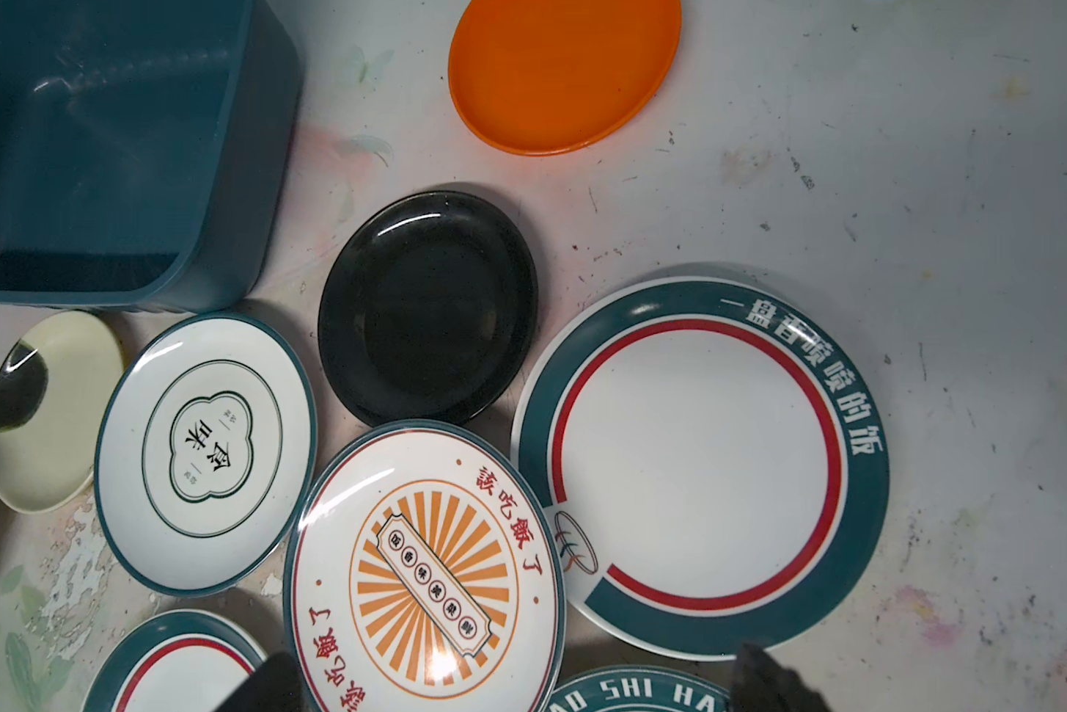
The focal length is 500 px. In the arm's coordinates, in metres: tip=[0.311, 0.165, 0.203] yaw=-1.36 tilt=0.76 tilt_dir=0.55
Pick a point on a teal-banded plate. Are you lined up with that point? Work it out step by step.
Teal-banded plate: at (698, 463)
Where the gripper would land, going straight down: (605, 573)
Gap right in the image ≈ 0.051 m
Gap up in the image ≈ 0.053 m
Image right, in the arm's axes = (cos(yaw), sin(yaw)) = (cos(-1.36), sin(-1.36)) = (0.209, -0.978)
Image up, in the arm's axes = (-sin(yaw), cos(yaw)) = (0.978, 0.209)
Move = gap right * image right + gap up * image up = 0.051 * (0.209, -0.978) + 0.053 * (0.978, 0.209) = (0.062, -0.039) m
Goal = tip + move = (0.311, 0.165) + (0.062, -0.039) = (0.373, 0.126) m
Length of the move = sqrt(0.062^2 + (-0.039)^2) = 0.073 m
Lined up (within 0.02 m)? 0.073 >= 0.02, so no
